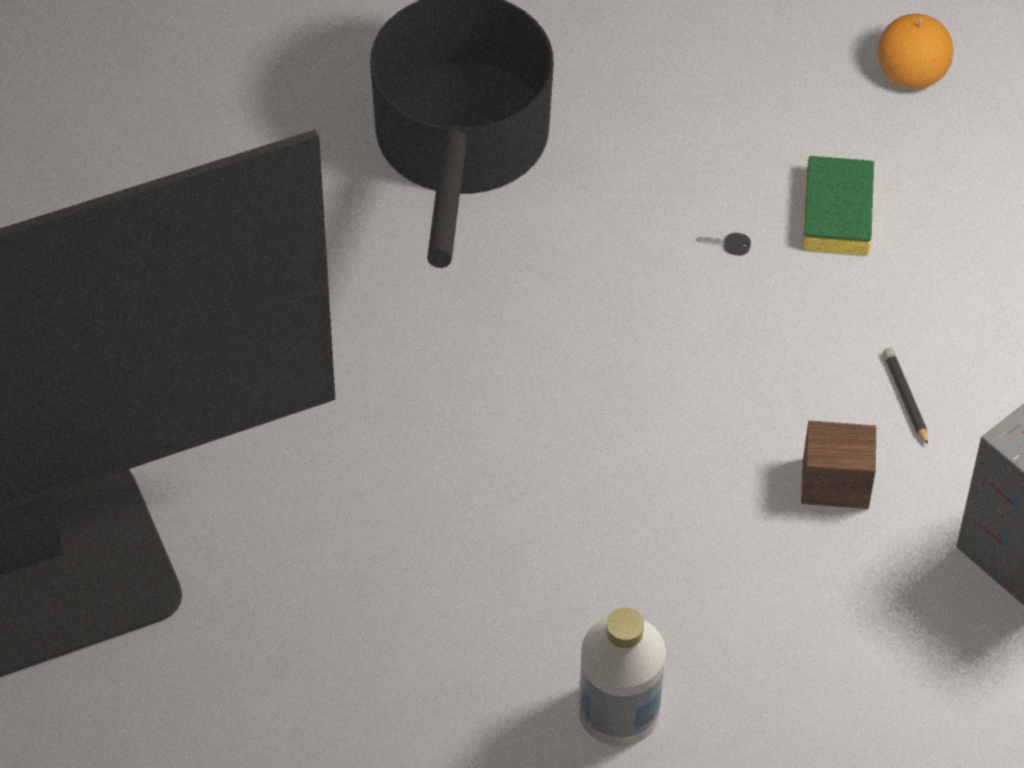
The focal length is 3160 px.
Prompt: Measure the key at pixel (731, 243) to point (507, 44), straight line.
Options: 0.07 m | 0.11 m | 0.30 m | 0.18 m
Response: 0.30 m

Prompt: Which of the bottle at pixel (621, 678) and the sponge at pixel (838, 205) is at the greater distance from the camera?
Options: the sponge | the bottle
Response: the sponge

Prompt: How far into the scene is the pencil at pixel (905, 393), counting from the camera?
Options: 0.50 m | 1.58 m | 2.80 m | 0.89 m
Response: 2.80 m

